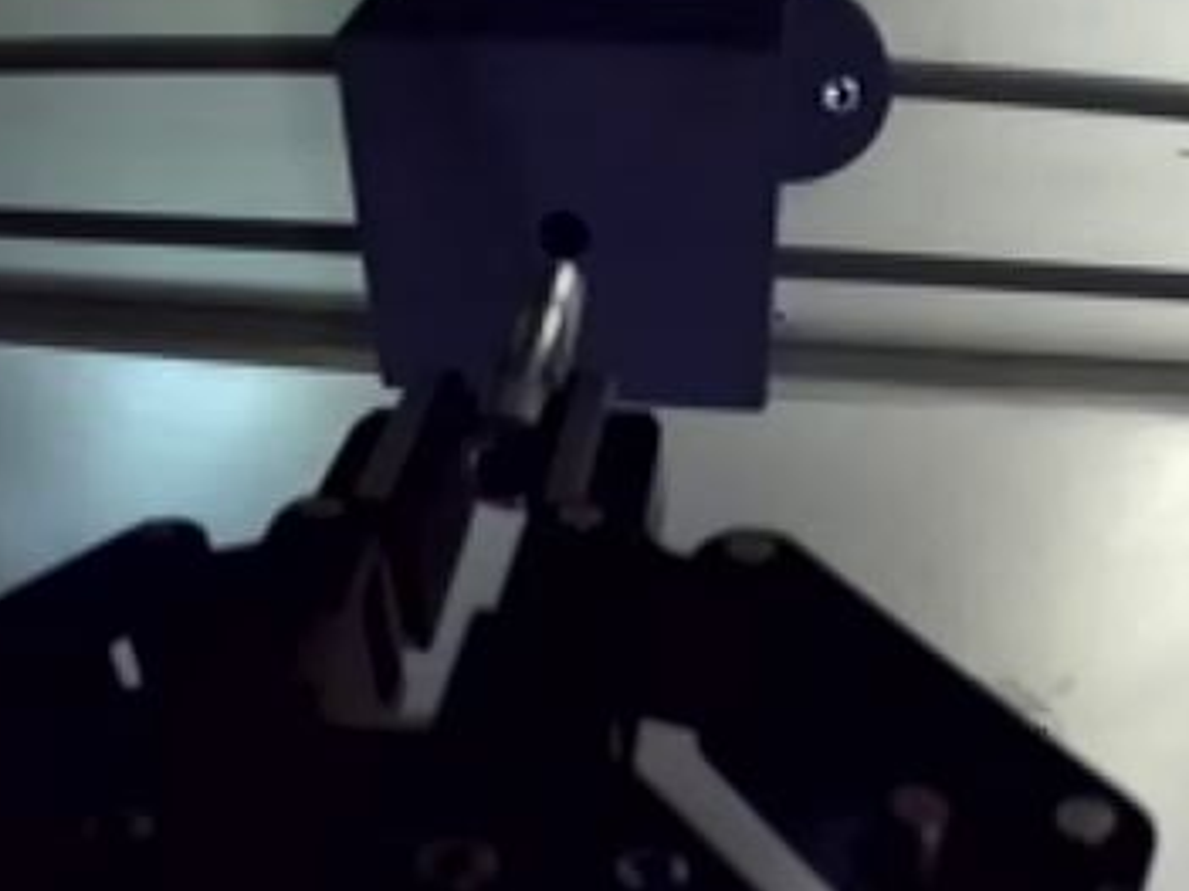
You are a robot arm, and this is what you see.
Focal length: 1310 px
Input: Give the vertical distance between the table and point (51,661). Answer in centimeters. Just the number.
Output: 19.3
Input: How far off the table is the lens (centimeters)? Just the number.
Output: 25.9
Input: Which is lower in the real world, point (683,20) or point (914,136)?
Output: point (914,136)
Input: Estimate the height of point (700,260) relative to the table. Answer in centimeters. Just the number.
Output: 6.8
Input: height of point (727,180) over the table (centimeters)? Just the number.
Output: 6.8
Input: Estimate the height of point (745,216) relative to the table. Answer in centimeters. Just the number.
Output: 6.8
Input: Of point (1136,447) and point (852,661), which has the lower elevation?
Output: point (1136,447)
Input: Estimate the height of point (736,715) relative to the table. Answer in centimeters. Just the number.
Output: 18.0
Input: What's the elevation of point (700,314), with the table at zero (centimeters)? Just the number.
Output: 6.8
